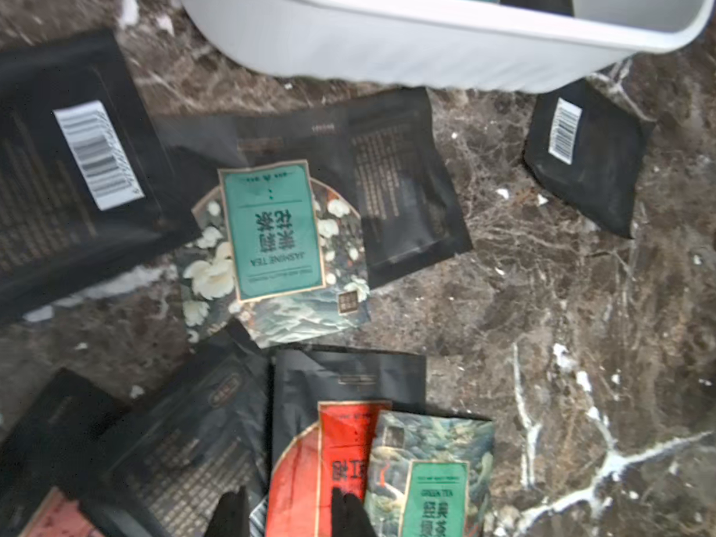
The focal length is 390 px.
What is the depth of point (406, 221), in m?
0.18
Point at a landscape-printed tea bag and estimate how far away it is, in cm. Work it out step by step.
Pixel: (274, 271)
Edge pixels: (201, 234), (358, 214)
Span in the image = √((358 − 201)² + (234 − 214)²) = 158 px
True span ≈ 6.6 cm
Depth = focal length × true span / span in the image = 390 × 6.6 / 158 = 16.3 cm
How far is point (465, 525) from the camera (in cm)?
18.1
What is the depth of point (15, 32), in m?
0.14
